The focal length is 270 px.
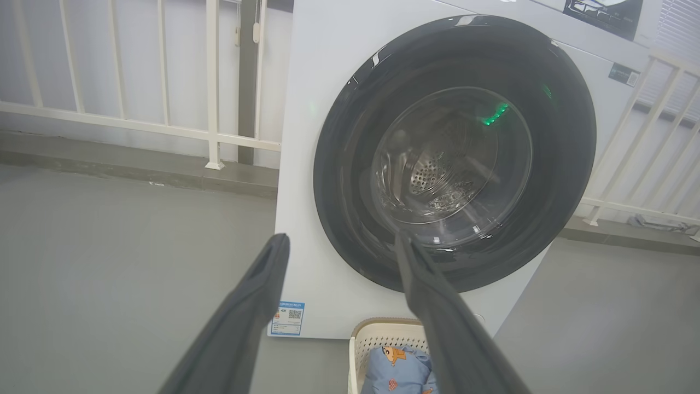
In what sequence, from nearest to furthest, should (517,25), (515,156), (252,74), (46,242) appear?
1. (517,25)
2. (515,156)
3. (46,242)
4. (252,74)

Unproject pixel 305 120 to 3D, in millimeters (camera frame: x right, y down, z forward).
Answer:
(-66, -106, 421)

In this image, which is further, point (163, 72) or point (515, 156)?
point (163, 72)

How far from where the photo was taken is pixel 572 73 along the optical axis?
1.261 feet

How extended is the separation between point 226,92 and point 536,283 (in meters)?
1.457

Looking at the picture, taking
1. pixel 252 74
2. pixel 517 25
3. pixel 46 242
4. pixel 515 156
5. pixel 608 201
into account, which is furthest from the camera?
pixel 608 201

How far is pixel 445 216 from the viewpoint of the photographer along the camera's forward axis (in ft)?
1.837

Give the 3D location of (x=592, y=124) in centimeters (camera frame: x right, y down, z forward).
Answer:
(38.3, -10.1, 41.4)

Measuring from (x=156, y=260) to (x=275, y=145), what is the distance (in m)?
0.552

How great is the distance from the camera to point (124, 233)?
2.856 ft

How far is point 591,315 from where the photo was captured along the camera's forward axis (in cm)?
91.0

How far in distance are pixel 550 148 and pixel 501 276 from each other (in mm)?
264

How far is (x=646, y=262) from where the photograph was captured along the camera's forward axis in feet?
4.310

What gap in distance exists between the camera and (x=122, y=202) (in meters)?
1.035

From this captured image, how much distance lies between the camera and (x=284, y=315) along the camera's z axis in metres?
0.582

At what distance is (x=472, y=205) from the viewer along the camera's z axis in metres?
0.548

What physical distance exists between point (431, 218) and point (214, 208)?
2.835 feet

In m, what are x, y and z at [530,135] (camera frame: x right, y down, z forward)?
(0.303, -0.089, 0.449)

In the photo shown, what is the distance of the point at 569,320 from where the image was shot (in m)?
0.872

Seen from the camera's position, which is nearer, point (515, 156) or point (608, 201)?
point (515, 156)

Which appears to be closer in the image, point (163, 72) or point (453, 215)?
point (453, 215)

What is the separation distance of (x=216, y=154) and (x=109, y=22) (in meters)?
0.606

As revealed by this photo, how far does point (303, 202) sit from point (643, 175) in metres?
1.935
